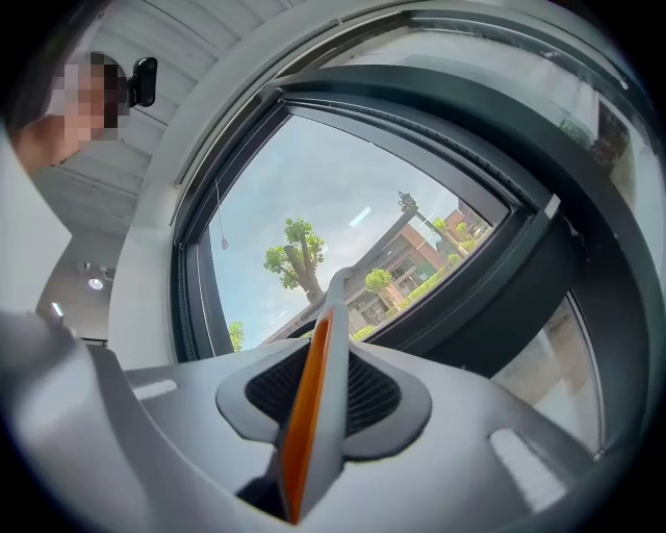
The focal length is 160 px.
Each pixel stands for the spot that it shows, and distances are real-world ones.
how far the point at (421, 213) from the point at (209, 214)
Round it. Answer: 0.77 m
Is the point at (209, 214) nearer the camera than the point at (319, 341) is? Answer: No
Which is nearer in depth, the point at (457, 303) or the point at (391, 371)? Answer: The point at (391, 371)
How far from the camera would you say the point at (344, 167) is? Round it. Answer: 0.31 m
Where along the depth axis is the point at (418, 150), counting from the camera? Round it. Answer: 0.19 m
